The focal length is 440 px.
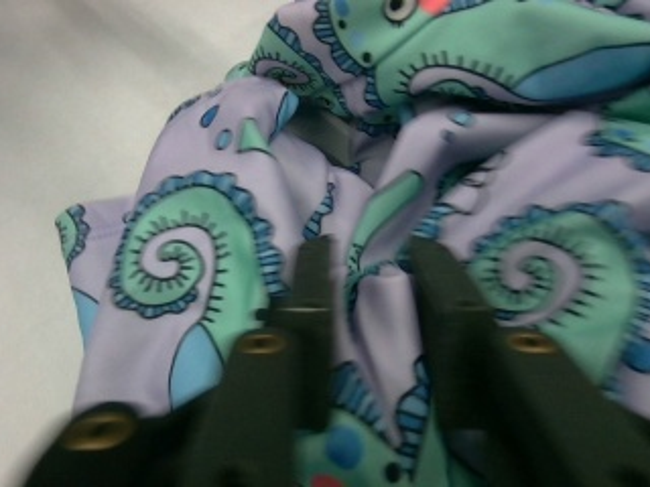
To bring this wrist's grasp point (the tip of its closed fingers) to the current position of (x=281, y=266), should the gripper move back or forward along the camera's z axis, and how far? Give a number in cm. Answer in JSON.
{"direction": "back", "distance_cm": 2.3}

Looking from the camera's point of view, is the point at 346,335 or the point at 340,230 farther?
the point at 340,230

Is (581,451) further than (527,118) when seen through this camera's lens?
No

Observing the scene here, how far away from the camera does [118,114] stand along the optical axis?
7.37 inches

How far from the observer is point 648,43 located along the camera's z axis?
0.09m

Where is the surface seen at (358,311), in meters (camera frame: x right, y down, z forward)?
(0.007, 0.013, 0.087)

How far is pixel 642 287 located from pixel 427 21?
0.267ft

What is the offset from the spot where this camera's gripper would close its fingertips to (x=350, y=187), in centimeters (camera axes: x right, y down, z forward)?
(-0.4, -2.2, 0.9)

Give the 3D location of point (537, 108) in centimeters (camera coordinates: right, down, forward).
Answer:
(5.3, -3.4, 10.9)

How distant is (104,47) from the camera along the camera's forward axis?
210 millimetres

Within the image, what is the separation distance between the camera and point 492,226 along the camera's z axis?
97 millimetres

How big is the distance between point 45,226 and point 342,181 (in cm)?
11.2

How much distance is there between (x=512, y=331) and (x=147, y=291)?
0.07 m

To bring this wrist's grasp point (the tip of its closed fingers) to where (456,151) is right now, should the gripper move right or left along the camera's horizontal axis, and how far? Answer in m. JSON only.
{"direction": "right", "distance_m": 0.022}

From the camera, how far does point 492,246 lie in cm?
9.6

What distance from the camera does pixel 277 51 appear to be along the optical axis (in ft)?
0.44

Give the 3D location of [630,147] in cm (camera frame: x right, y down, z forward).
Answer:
(6.7, -2.1, 9.5)

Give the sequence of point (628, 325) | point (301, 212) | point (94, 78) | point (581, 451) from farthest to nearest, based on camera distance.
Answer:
point (94, 78) → point (301, 212) → point (628, 325) → point (581, 451)

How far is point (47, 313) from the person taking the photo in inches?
5.63

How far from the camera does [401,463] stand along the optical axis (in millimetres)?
76

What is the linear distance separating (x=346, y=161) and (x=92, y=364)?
10.5 cm

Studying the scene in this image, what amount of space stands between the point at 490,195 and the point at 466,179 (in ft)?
0.04

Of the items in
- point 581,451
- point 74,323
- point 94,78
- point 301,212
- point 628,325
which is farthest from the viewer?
point 94,78

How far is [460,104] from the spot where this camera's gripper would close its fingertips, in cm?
5.1

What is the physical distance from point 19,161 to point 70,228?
5.8cm

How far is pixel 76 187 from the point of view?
0.17 metres

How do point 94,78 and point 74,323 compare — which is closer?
point 74,323
